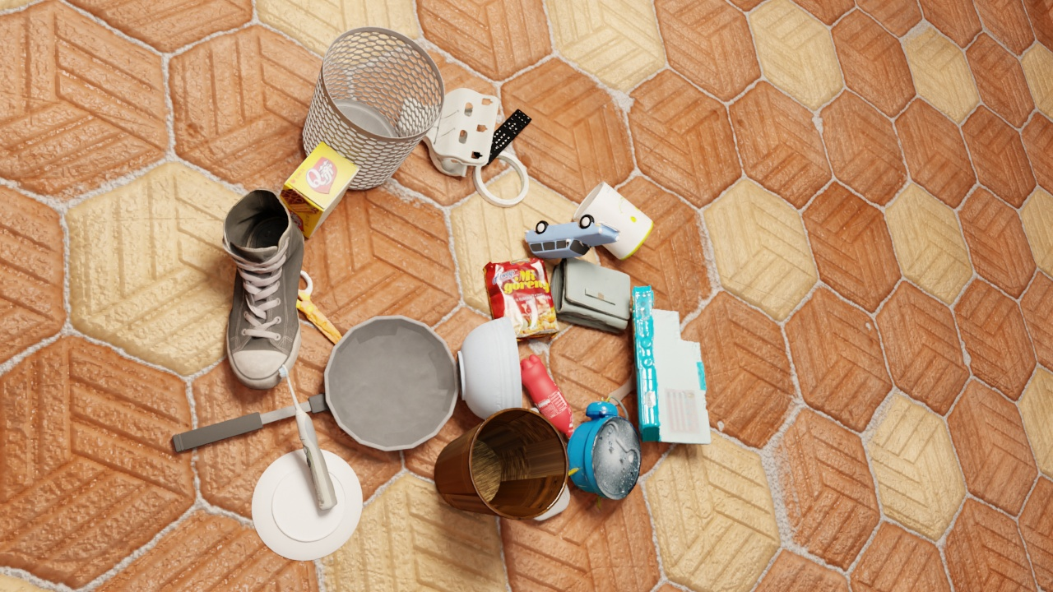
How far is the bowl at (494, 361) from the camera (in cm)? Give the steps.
Edges: (483, 323), (492, 414)
True size: about 12.5 cm
Apparent size = sqrt((492 - 483)^2 + (414 - 323)^2) = 91 px
Focal length: about 750 px
Depth = focal length * true size / apparent size = 750 * 12.5 / 91 = 103.0 cm
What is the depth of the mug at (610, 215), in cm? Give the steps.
Edges: (584, 198), (641, 244)
True size: about 11.9 cm
Apparent size = sqrt((641 - 584)^2 + (244 - 198)^2) = 73 px
Depth = focal length * true size / apparent size = 750 * 11.9 / 73 = 122.3 cm
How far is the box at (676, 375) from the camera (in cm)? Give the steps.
Edges: (651, 287), (663, 442)
True size: about 24.4 cm
Apparent size = sqrt((663 - 651)^2 + (442 - 287)^2) = 155 px
Depth = focal length * true size / apparent size = 750 * 24.4 / 155 = 118.1 cm
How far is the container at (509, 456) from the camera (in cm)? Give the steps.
Edges: (435, 464), (568, 463)
True size: about 17.1 cm
Apparent size = sqrt((568 - 435)^2 + (464 - 463)^2) = 133 px
Depth = focal length * true size / apparent size = 750 * 17.1 / 133 = 96.4 cm
